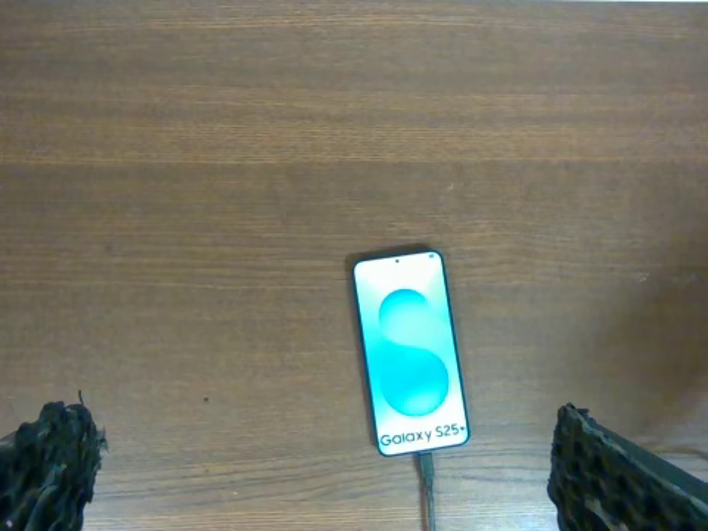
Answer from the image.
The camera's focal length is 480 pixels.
1. Tell me the distance from the camera to the spot at pixel x=546, y=406.
A: 258mm
B: 405mm
B
2. the depth at the spot at pixel x=283, y=96?
A: 404mm
B: 875mm
A
3. Estimate the camera's range to the spot at pixel x=568, y=331.
A: 202mm
B: 412mm
B
4. How far from the spot at pixel x=90, y=92 is the spot at pixel x=511, y=98?
A: 834mm
B: 235mm
C: 358mm
D: 547mm
C
5. Find the distance between the spot at pixel x=90, y=92 and the camera.
A: 388mm
B: 100mm
C: 761mm
D: 197mm
A
6. Find the real distance, not the image one, between the spot at pixel x=283, y=96 and the spot at pixel x=568, y=331.
A: 520mm
B: 313mm
B
